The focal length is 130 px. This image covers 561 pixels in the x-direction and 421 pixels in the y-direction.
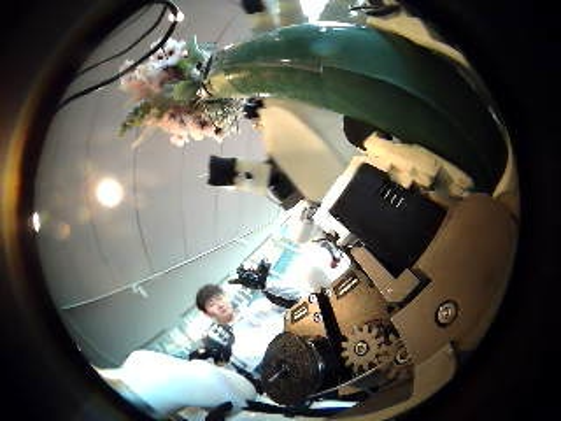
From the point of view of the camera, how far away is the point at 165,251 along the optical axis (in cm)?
131.1

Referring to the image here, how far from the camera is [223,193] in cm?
198.1

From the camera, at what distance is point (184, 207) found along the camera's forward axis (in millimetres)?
1458

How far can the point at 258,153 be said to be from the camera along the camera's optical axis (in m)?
2.440

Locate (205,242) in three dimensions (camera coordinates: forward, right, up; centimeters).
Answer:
(191.1, -111.2, -56.1)

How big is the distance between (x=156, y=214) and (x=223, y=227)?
1.134 meters

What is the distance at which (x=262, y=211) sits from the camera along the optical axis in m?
3.116

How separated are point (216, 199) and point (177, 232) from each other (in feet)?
2.390

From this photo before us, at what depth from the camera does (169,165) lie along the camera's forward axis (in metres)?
1.143

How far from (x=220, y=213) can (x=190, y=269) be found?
103.3 cm

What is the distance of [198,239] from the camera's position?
1.772 meters

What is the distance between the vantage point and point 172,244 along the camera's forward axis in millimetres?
1393

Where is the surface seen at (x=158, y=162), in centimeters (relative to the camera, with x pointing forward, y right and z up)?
(102.8, -121.0, 46.5)

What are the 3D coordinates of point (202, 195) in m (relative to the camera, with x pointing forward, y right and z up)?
(1.648, -0.997, 0.161)

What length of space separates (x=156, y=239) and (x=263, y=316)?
1.458 meters

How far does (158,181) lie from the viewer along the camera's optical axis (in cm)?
108.8

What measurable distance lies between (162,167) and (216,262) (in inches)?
72.36

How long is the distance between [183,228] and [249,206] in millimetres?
1372
